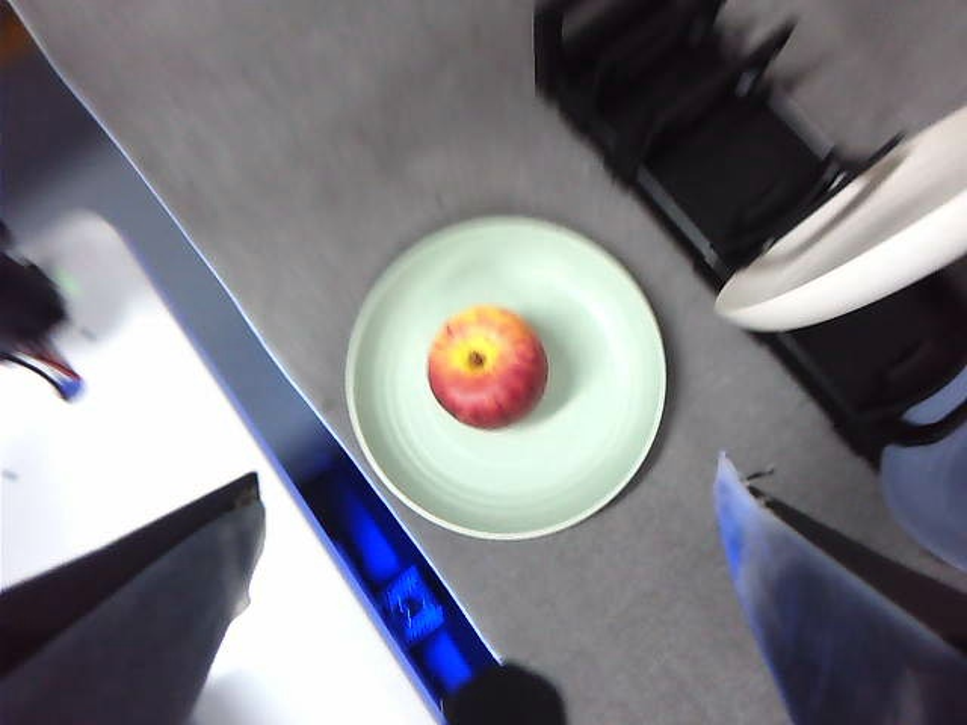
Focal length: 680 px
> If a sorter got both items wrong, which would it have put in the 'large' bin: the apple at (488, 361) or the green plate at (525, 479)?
the apple
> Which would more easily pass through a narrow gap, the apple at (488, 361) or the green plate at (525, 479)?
the apple
